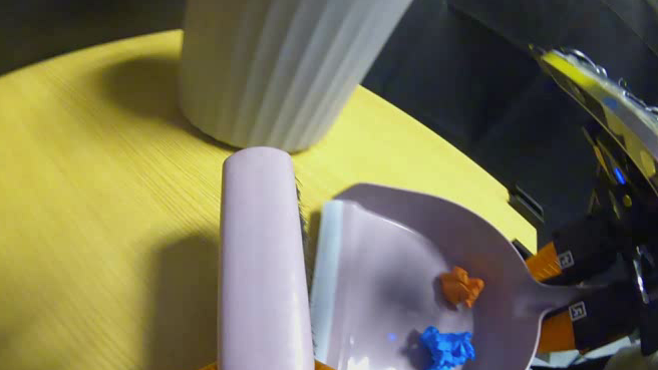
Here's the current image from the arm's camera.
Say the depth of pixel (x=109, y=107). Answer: Approximately 8.9 inches
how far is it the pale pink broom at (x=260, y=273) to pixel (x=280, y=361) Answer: Approximately 1.5 inches
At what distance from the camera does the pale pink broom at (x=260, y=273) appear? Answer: Approximately 4.4 inches
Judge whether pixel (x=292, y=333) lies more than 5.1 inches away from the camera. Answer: Nope
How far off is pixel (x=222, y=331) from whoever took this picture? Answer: Approximately 3.9 inches
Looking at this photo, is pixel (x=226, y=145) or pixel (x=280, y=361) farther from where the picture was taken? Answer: Pixel (x=226, y=145)
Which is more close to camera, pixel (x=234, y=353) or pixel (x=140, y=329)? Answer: Pixel (x=234, y=353)
